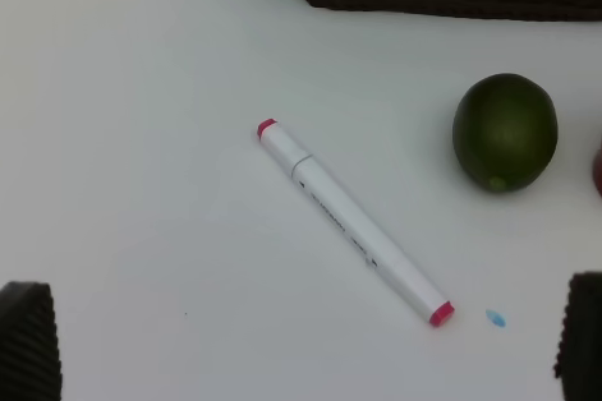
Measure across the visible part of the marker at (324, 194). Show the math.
Actual span: about 15.8 cm
Edges: (260, 125), (444, 321)
Apparent span = sqrt((444 - 260)^2 + (321 - 125)^2) = 269 px
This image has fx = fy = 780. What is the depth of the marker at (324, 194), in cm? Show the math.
Depth = focal length * actual span / apparent span = 780 * 15.8 / 269 = 45.8 cm
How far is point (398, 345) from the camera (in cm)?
41.3
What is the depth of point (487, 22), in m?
0.579
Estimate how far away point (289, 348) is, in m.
0.405
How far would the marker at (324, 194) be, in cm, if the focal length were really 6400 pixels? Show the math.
Depth = focal length * actual span / apparent span = 6400 * 15.8 / 269 = 375.9 cm
